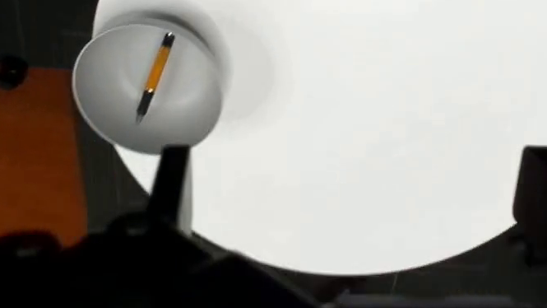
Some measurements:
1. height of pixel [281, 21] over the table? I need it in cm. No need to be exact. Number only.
0
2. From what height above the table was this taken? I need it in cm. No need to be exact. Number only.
64
